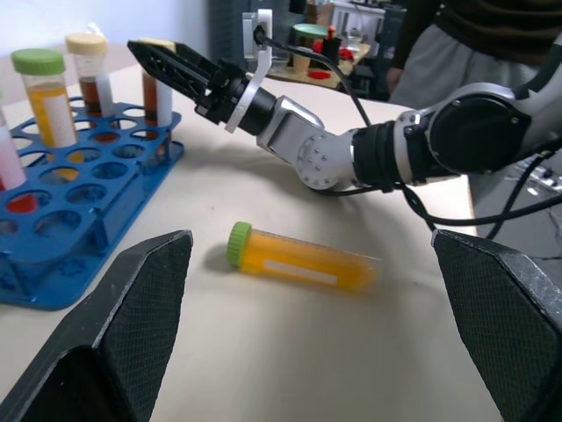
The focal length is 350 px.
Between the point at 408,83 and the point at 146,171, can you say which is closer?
the point at 146,171

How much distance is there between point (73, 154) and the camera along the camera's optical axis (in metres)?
0.300

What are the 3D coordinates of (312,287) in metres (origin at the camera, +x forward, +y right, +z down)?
(0.264, 0.023, 0.057)

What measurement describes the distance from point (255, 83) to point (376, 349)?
0.833 ft

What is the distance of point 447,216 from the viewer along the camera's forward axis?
0.360 metres

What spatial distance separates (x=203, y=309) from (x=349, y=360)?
10.1 centimetres

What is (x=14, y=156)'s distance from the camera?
0.242 meters

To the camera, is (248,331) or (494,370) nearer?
(494,370)

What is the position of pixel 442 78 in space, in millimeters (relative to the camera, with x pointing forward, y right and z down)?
(904, 421, -349)

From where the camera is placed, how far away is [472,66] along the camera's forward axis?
880mm

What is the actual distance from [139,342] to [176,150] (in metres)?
0.354

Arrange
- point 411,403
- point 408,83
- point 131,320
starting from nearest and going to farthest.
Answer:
point 131,320 < point 411,403 < point 408,83

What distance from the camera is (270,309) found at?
9.55 inches

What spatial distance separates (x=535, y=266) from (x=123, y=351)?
0.080 meters

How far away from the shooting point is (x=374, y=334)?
0.235m

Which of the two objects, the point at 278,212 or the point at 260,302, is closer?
the point at 260,302

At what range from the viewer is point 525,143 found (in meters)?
0.248

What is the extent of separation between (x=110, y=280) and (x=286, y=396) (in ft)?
0.524

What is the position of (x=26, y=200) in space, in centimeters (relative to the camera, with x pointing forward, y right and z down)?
(24.7, -18.3, -0.8)

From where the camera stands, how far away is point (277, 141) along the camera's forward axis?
36.5cm

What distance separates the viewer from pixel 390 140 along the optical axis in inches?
11.87

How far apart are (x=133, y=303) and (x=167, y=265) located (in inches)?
0.71

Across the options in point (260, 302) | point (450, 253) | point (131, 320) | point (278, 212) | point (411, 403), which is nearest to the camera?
point (131, 320)
